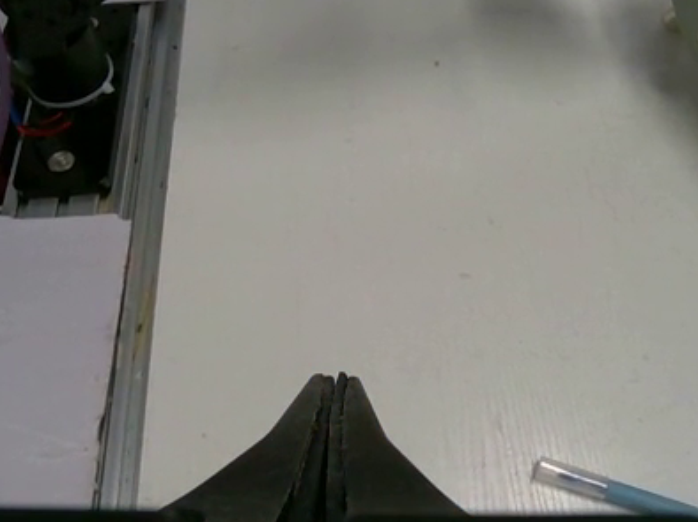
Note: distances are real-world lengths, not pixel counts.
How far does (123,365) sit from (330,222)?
0.545ft

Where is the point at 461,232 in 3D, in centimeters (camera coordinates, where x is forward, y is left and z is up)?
(47.2, -7.6, 1.9)

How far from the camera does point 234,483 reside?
0.086 meters

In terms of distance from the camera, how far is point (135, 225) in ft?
1.616

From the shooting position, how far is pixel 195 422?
40.8 centimetres

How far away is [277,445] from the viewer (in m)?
0.102

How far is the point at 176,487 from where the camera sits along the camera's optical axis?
387 millimetres

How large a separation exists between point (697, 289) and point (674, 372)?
64mm

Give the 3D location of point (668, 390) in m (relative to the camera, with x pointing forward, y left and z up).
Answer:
(0.400, -0.189, -0.076)

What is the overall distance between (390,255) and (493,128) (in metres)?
0.137

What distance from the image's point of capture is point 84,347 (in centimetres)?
43.9

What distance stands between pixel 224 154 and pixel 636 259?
301 millimetres

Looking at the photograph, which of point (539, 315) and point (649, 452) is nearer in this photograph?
point (649, 452)

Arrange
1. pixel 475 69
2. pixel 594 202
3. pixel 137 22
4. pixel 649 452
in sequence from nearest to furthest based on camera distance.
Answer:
pixel 649 452 → pixel 594 202 → pixel 475 69 → pixel 137 22

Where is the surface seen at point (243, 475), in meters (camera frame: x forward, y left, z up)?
(0.090, 0.014, -0.028)

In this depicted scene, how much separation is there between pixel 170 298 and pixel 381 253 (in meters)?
0.142

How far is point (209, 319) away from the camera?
0.447 metres

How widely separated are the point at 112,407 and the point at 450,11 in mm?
418

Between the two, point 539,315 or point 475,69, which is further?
point 475,69

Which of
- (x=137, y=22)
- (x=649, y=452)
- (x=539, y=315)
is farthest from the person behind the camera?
(x=137, y=22)

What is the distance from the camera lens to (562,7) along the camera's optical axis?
1.947 feet

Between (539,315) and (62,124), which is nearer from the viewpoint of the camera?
(539,315)

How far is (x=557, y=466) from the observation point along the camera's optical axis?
0.378 m
